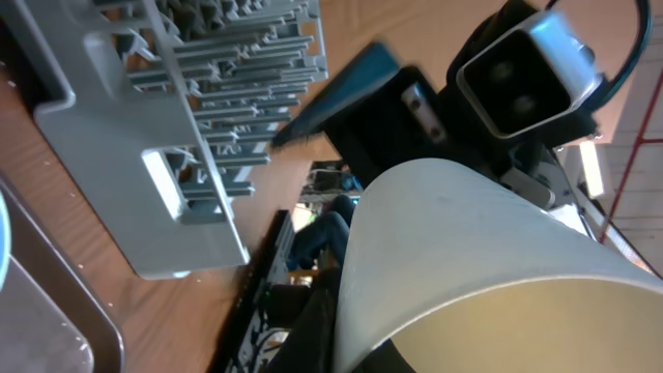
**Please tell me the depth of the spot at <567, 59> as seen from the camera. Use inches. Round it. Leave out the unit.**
5

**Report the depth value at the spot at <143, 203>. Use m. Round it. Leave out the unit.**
0.24

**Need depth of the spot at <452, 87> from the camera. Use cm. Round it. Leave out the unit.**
19

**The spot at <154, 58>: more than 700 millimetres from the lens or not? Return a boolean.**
false

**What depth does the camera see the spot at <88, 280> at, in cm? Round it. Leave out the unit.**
24

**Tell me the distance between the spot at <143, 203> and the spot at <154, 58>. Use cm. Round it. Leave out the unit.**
14

